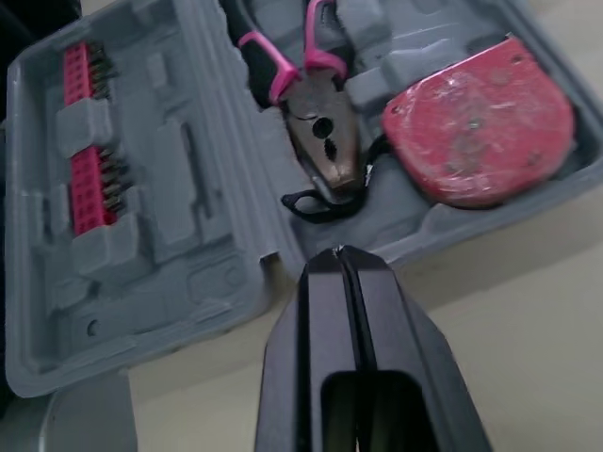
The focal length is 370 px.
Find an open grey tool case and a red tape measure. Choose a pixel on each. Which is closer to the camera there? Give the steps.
Open grey tool case: at (179, 198), depth ≈ 16.3 cm
Red tape measure: at (480, 118), depth ≈ 12.3 cm
Depths: 12.3 < 16.3
Closer to the camera: red tape measure
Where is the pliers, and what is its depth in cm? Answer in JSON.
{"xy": [325, 141], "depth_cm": 14.9}
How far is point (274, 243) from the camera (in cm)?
13.6
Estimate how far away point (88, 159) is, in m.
0.180
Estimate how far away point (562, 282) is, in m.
0.131
